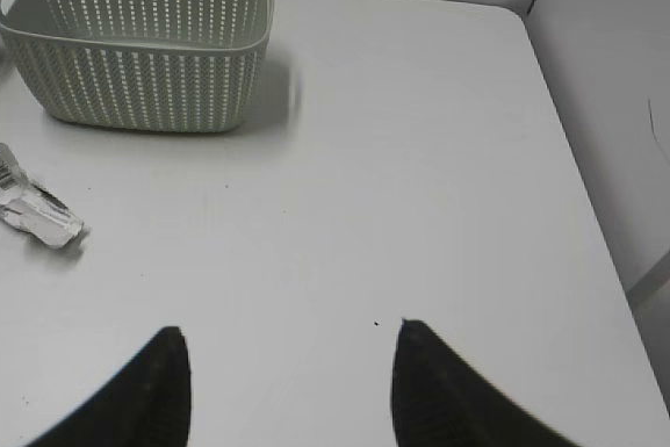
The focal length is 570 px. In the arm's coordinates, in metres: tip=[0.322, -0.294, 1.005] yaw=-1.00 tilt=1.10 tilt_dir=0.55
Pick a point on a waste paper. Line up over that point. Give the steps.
Waste paper: at (35, 207)
Spot straight below the gripper: below the picture
Error right in the picture ~ -0.173 m
Error up in the picture ~ 0.231 m
Picture right, in the arm's axes = (cos(yaw), sin(yaw)) = (cos(-1.00), sin(-1.00)) = (0.540, -0.841)
Picture up, in the arm's axes = (-sin(yaw), cos(yaw)) = (0.841, 0.540)
Move = error right * picture right + error up * picture up = -0.173 * (0.540, -0.841) + 0.231 * (0.841, 0.540) = (0.101, 0.270) m
Goal = tip + move = (0.322, -0.294) + (0.101, 0.270) = (0.423, -0.024) m
Distance to move = sqrt(0.101**2 + 0.270**2) = 0.288 m
Lined up before moving (within 0.02 m)? 0.288 >= 0.02, so no
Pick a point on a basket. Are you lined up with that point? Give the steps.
Basket: at (137, 57)
Spot straight below the gripper: below the picture
Error right in the picture ~ -0.102 m
Error up in the picture ~ 0.310 m
Picture right, in the arm's axes = (cos(yaw), sin(yaw)) = (cos(-1.00), sin(-1.00)) = (0.540, -0.841)
Picture up, in the arm's axes = (-sin(yaw), cos(yaw)) = (0.841, 0.540)
Move = error right * picture right + error up * picture up = -0.102 * (0.540, -0.841) + 0.310 * (0.841, 0.540) = (0.206, 0.253) m
Goal = tip + move = (0.322, -0.294) + (0.206, 0.253) = (0.528, -0.041) m
Distance to move = sqrt(0.206**2 + 0.253**2) = 0.326 m
Lined up (within 0.02 m)? 0.326 >= 0.02, so no
